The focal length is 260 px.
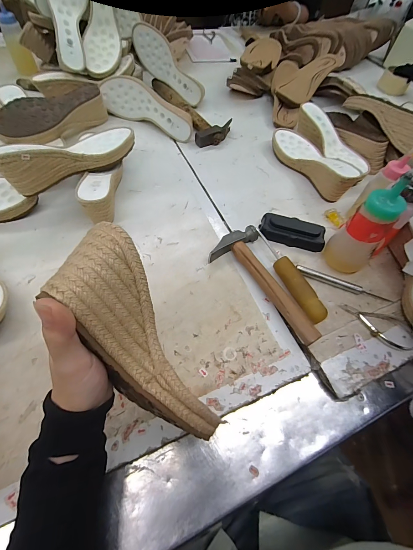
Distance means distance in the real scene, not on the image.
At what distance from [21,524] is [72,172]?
42.3 cm

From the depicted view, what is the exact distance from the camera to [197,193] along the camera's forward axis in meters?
0.494

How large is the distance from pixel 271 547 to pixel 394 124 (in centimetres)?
71.9

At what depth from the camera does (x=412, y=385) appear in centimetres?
35.3

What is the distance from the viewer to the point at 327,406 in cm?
32.5

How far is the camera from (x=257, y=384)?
317mm

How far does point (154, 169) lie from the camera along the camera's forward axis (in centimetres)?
52.4

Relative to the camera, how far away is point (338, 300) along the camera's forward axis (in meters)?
0.390

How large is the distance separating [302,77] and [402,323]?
2.246 feet

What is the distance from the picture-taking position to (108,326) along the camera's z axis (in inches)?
7.34

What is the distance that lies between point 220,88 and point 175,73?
136 millimetres

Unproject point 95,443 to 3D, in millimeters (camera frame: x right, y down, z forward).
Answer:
(-93, 141, 217)

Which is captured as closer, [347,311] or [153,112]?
[347,311]

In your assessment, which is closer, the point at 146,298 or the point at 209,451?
the point at 146,298

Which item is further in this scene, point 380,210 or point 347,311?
point 347,311

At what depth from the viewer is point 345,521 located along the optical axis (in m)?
0.370

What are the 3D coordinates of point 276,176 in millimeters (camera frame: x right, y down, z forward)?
(144, -204, 539)

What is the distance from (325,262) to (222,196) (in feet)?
0.726

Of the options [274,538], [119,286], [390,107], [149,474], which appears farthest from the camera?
[390,107]

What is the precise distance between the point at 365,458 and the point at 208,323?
109.8 cm

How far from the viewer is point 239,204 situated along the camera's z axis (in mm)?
488

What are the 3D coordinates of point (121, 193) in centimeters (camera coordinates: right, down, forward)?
(-15.2, -14.7, 46.9)

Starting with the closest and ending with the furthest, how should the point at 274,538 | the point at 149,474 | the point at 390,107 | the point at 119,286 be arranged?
the point at 119,286, the point at 149,474, the point at 274,538, the point at 390,107
